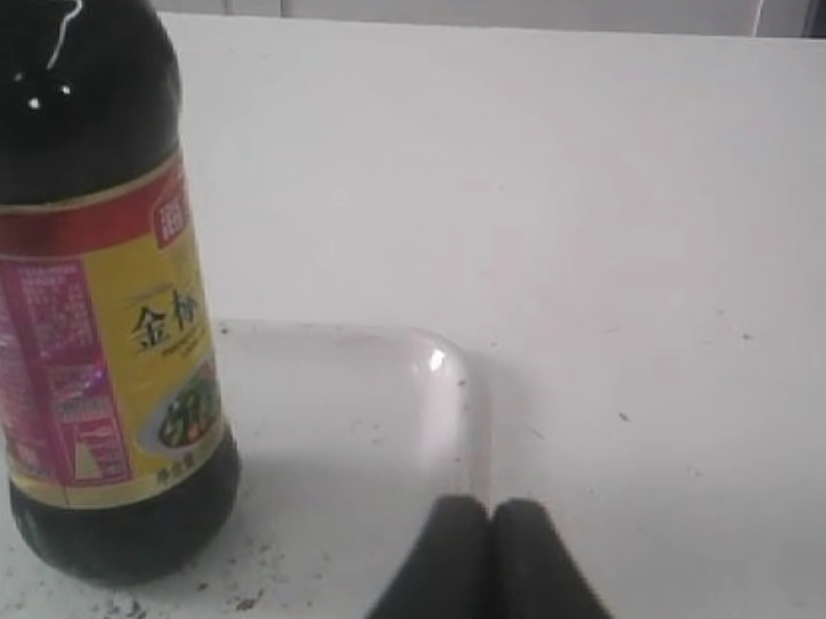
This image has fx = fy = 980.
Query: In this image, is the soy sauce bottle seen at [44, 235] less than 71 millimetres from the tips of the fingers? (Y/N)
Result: N
